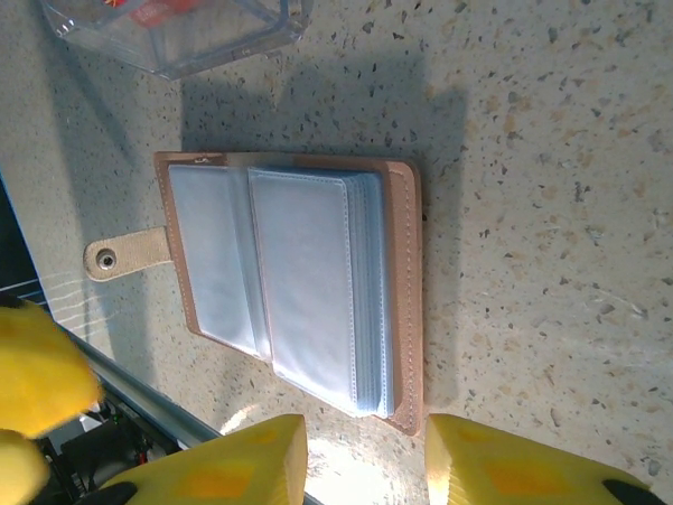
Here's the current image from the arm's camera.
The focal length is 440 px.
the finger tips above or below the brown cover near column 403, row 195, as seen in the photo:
Below.
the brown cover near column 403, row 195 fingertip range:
2.9 inches.
